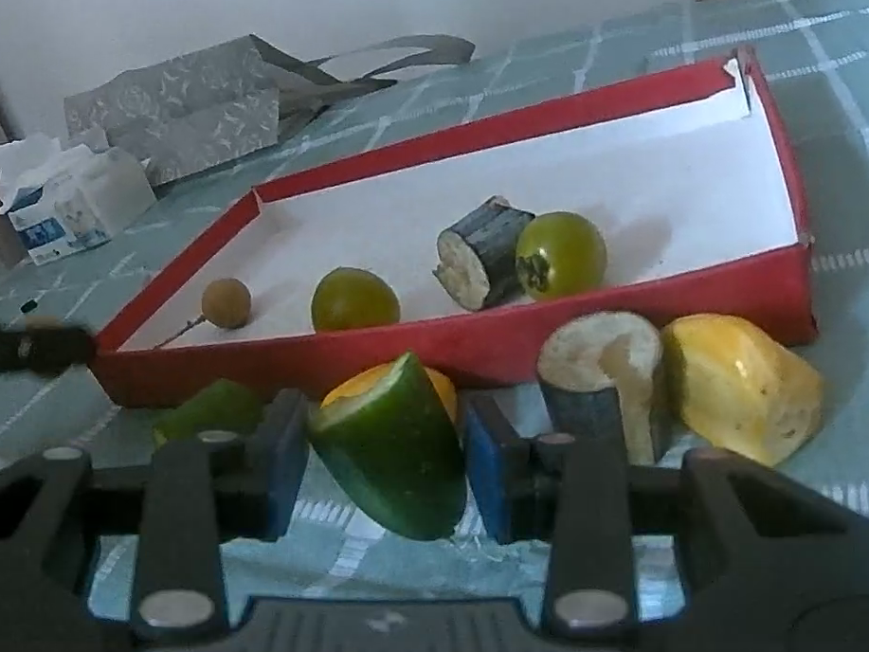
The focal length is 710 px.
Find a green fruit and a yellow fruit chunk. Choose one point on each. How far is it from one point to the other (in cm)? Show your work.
Green fruit: at (349, 298), depth ≈ 27.1 cm
Yellow fruit chunk: at (744, 392), depth ≈ 14.7 cm
Difference across the image ≈ 9.8 cm
Depth difference = 27.1 - 14.7 = 12.4 cm
Straight-line distance = √(difference across the image² + depth difference²) = √(9.8² + 12.4²) = 15.8 cm
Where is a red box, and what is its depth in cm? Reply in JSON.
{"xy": [680, 161], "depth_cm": 31.4}
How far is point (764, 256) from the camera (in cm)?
17.5
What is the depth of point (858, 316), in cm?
18.3
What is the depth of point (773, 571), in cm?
5.6
